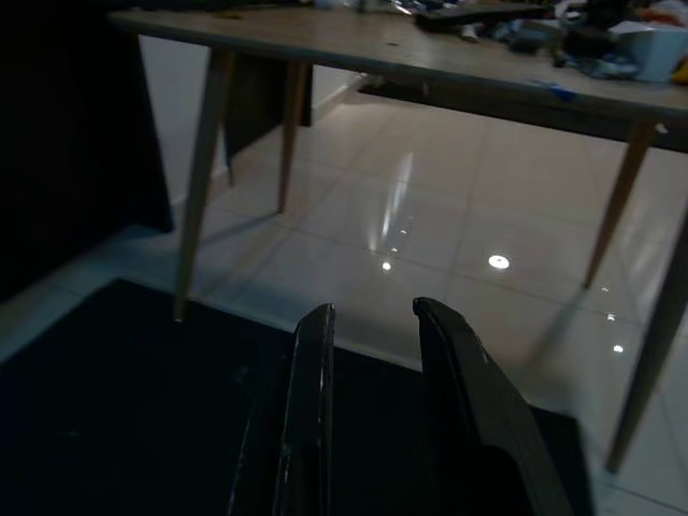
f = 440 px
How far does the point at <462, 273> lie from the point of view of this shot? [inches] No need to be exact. 54 in
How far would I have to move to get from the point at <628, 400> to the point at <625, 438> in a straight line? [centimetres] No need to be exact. 8 cm
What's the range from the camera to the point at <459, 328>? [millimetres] 92 mm
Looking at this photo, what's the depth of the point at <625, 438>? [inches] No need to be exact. 33 in
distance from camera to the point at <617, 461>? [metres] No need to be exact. 0.86 m
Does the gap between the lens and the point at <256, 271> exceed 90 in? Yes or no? no
